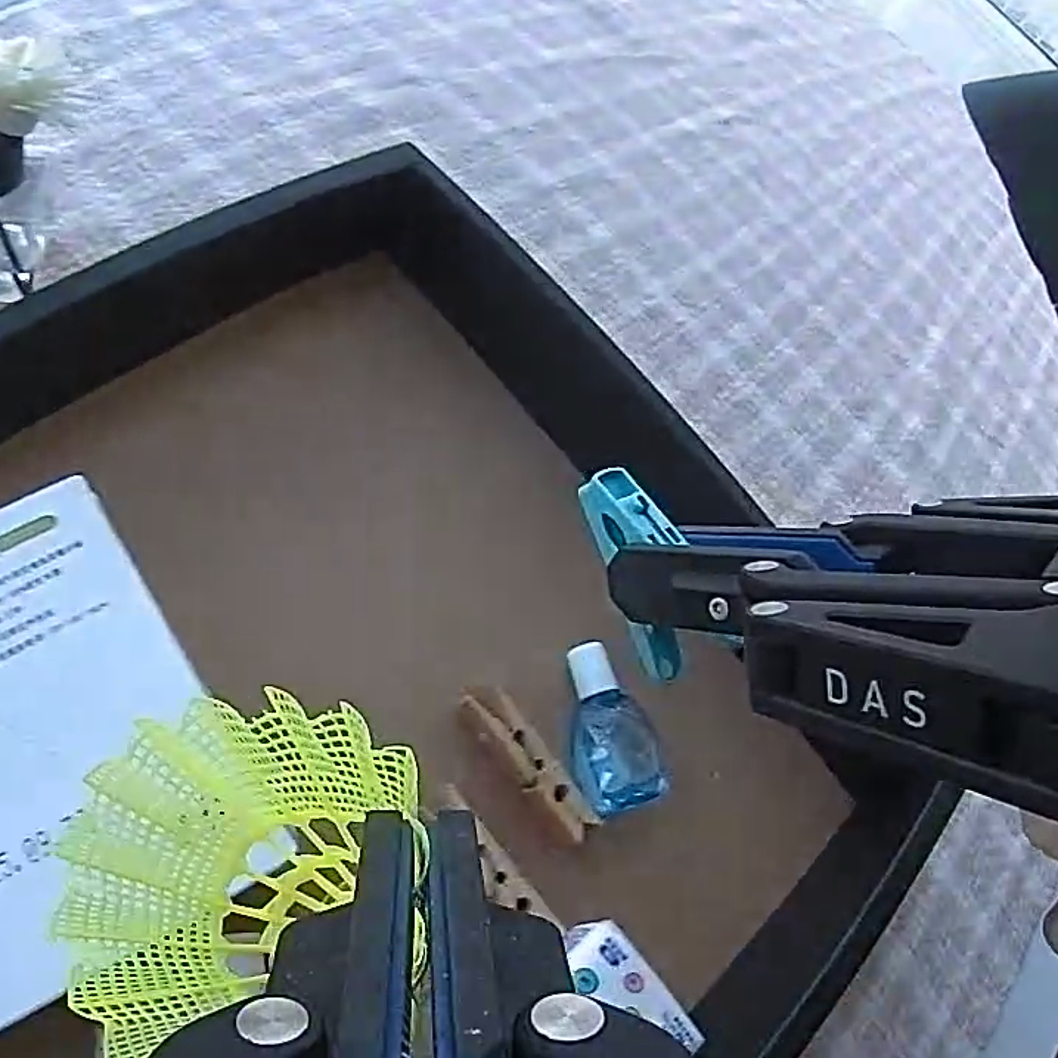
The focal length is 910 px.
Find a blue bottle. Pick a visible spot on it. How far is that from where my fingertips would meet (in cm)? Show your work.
Where the fingertips would meet: at (425, 833), depth ≈ 13.1 cm
Blue bottle: at (613, 748), depth ≈ 28.2 cm
Forward = object depth - fingertip depth = 28.2 - 13.1 = 15.1 cm
Right of the fingertips ≈ 5.9 cm
Down from the fingertips ≈ 1.3 cm
Total distance = √(forward² + right² + down²) = √(15.1² + 5.9² + 1.3²) = 16.3 cm
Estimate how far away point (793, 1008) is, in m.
0.241
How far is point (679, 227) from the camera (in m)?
0.427
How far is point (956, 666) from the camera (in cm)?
11.5
